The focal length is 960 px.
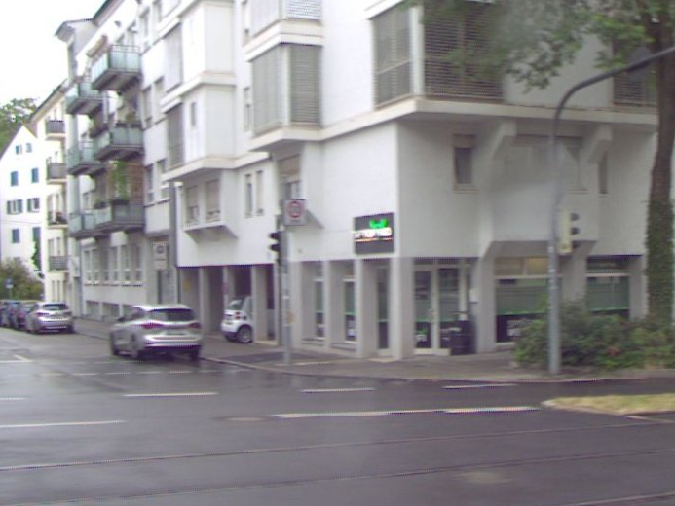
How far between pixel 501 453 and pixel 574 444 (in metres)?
0.91

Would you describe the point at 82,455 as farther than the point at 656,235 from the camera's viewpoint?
No

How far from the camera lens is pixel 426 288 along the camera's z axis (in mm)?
24223

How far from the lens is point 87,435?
29.9 feet

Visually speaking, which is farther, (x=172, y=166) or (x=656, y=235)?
(x=172, y=166)

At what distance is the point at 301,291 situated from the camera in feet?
90.5

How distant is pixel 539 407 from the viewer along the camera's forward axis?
1204cm

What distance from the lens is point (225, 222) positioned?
32.1m

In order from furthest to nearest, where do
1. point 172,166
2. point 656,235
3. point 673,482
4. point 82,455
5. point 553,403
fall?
1. point 172,166
2. point 656,235
3. point 553,403
4. point 82,455
5. point 673,482

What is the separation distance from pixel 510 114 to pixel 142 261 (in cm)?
2446

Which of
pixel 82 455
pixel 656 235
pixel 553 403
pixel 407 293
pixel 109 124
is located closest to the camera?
pixel 82 455

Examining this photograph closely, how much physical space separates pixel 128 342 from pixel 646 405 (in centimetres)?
1655

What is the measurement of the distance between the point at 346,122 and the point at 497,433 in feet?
50.5

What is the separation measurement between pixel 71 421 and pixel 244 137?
58.7 ft

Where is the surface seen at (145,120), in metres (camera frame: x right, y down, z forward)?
(-8.38, -5.57, 42.15)

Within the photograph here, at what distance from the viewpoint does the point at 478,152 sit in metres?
23.0

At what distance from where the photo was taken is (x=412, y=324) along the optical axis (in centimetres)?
2423

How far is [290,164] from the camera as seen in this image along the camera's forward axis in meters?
22.5

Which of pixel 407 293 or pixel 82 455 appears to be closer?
pixel 82 455

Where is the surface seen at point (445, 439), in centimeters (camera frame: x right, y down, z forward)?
(104, 173, 919)

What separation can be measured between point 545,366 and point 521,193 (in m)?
5.48

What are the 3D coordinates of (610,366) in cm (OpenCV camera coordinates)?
(545, 219, 1914)

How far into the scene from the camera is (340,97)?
80.8 ft
